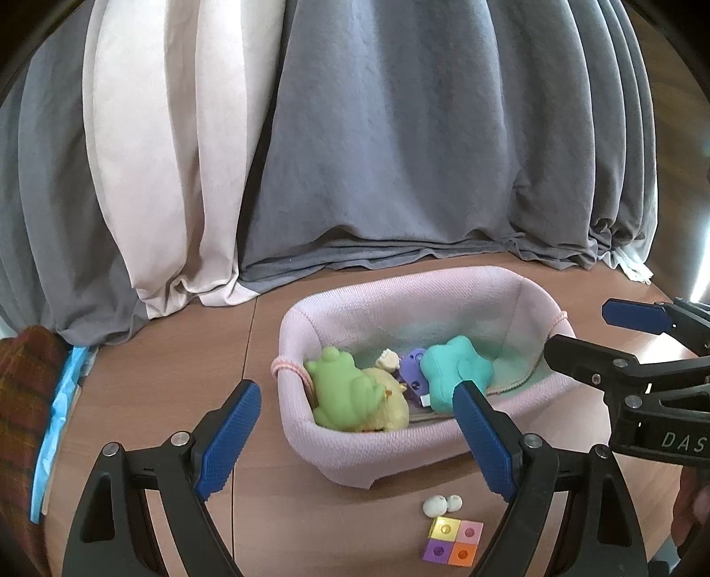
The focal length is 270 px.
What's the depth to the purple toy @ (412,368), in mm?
That's 241 mm.

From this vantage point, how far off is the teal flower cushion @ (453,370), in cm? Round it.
About 22 cm from the camera.

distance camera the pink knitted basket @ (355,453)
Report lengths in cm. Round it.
Looks like 13 cm.

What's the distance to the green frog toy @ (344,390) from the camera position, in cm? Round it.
18 cm.

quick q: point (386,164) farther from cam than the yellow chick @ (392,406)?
Yes

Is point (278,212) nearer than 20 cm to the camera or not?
No

